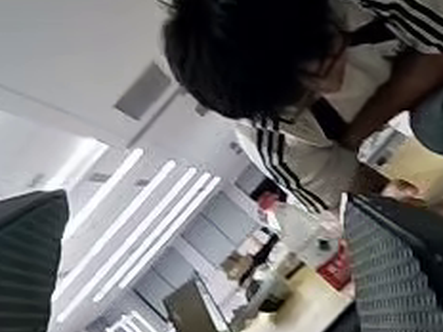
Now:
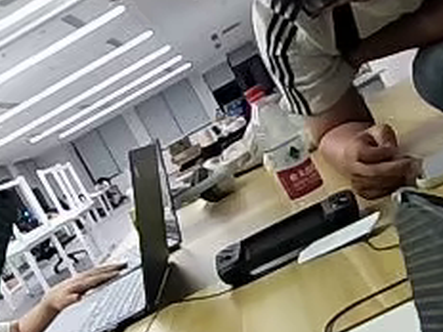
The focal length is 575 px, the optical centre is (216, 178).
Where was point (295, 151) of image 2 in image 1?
[324, 244]
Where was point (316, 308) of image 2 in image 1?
out of view
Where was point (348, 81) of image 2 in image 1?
[354, 162]
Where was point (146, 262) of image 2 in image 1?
out of view
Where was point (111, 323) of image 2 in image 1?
out of view
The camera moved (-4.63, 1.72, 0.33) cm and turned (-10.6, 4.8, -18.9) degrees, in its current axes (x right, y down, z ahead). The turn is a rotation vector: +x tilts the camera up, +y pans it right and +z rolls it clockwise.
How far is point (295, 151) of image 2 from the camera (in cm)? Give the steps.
Match in image 1: (324, 244)
Lens distortion: small
Corrected for the turn = (324, 244) rotated by (10.6, -4.8, 18.9) degrees = (265, 162)
Shift in x = 265 - 295 = -30 px
Pixels from centre = 265 - 216 = 49 px
Depth = (focal length × move right - pixels from centre × move ahead) / shift = (575 × (-4.63) - 49 × 0.33) / (-30) = (-2662.25 - 16.17) / (-30) = -2678.42 / (-30) = 89.3 cm
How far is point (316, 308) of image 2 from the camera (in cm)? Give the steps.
Match in image 1: out of view, so can't triangulate
Estimated depth ≈ 54.2 cm
